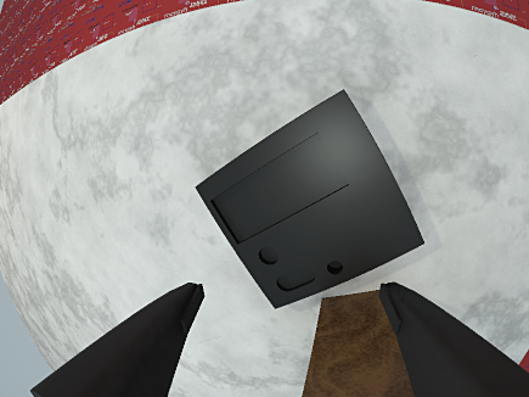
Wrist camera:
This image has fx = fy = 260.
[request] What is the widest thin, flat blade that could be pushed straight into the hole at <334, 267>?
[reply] approx. 11 mm
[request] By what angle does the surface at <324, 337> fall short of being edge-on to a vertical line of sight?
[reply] approx. 0 deg
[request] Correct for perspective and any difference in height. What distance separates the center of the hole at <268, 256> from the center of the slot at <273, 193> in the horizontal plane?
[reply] approx. 48 mm
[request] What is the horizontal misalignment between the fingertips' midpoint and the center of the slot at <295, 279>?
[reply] approx. 46 mm
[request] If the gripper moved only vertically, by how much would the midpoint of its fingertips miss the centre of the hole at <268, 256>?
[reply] approx. 43 mm
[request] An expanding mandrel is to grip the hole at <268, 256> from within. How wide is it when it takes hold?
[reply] approx. 15 mm
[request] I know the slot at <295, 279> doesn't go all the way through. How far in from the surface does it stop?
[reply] approx. 5 mm
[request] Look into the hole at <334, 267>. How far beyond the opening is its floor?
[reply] approx. 10 mm
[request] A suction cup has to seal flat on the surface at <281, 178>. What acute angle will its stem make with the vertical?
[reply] approx. 0 deg
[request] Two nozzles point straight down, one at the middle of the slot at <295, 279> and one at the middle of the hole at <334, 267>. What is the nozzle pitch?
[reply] approx. 32 mm
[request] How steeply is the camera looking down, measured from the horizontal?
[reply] approx. 68 deg
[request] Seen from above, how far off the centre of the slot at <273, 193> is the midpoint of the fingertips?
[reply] approx. 36 mm
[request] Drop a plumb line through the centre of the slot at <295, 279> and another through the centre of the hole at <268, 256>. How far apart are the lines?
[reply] approx. 27 mm
